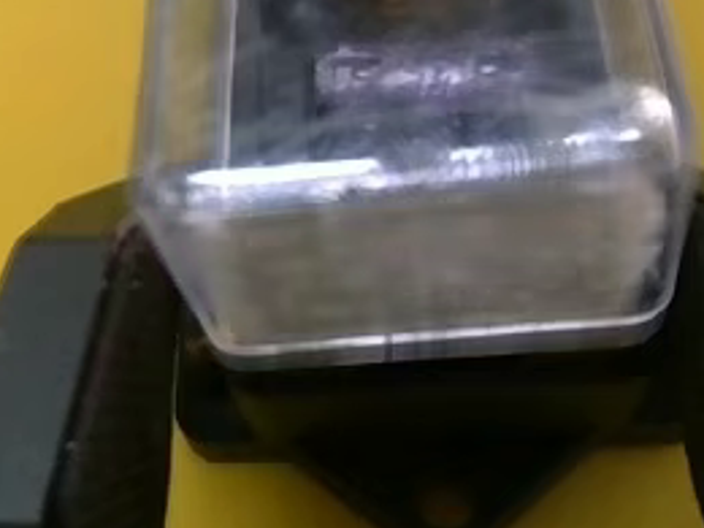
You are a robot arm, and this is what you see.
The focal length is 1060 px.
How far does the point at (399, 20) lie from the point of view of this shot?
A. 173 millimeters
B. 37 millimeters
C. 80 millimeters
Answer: C
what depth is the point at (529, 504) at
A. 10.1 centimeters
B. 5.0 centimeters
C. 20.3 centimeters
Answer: A
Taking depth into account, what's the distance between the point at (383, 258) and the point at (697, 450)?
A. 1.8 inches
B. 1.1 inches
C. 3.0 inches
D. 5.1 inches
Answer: B
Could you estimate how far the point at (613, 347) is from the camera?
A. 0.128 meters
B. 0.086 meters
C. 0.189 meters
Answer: B
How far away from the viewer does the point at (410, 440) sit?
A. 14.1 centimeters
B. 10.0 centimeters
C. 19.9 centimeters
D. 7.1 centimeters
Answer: B
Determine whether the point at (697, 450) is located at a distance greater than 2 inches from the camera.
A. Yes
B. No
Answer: A
